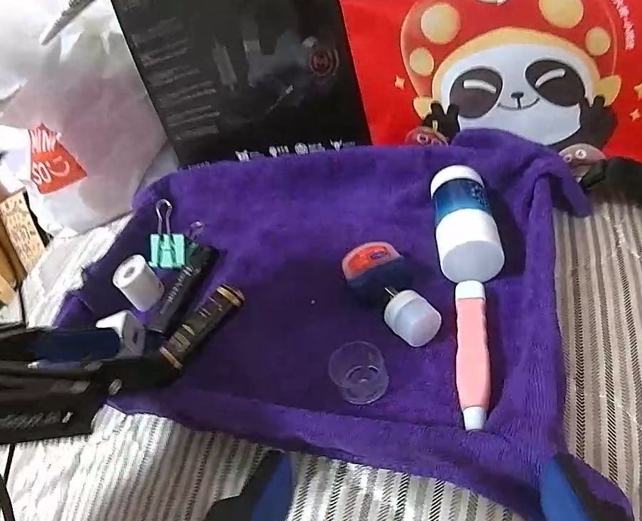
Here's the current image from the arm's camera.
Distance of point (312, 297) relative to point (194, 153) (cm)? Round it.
25

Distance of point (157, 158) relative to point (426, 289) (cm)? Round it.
34

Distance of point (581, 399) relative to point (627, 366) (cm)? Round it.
3

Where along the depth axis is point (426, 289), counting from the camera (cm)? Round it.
25

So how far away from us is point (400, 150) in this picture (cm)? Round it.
30

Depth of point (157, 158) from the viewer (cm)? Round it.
45

